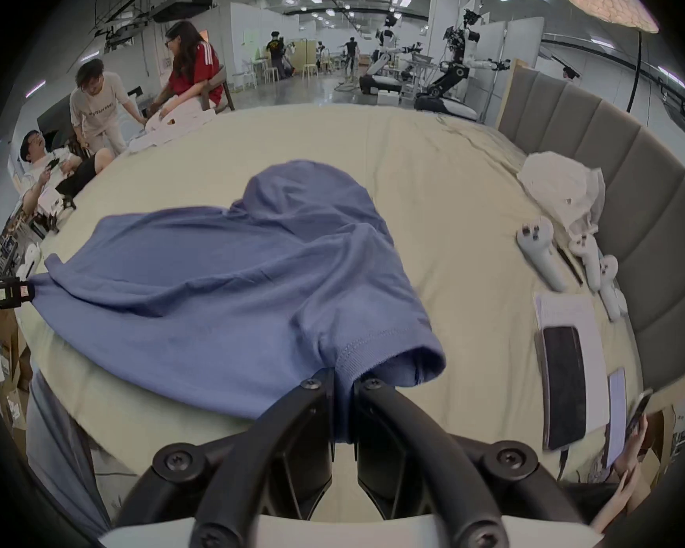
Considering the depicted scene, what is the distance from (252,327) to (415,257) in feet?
0.67

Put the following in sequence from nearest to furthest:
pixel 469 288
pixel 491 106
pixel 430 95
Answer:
pixel 469 288 < pixel 430 95 < pixel 491 106

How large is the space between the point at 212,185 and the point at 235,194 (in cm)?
7.8

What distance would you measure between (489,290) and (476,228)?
11.6 cm

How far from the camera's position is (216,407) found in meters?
0.14

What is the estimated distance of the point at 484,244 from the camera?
0.29 metres

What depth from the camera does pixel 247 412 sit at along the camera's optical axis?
0.442 ft

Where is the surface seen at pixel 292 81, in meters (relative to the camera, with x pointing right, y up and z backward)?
(-1.297, 4.778, -4.128)

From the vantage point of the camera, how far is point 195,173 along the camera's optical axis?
1.321 feet

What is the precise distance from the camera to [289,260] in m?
0.20

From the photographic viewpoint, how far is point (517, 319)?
216mm

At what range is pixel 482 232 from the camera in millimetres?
302

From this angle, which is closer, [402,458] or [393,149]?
[402,458]

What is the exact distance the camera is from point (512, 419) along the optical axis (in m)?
0.15

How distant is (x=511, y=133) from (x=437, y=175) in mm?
650

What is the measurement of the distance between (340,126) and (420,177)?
33.0 cm

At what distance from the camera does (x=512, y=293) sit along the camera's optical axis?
239mm

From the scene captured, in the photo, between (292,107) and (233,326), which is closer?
(233,326)

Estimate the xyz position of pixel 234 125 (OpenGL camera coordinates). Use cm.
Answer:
(-38.0, 51.7, -61.2)

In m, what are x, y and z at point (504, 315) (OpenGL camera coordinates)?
(0.194, -0.050, -0.221)

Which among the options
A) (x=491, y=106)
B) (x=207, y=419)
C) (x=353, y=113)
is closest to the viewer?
(x=207, y=419)

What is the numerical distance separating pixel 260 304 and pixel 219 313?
0.140ft
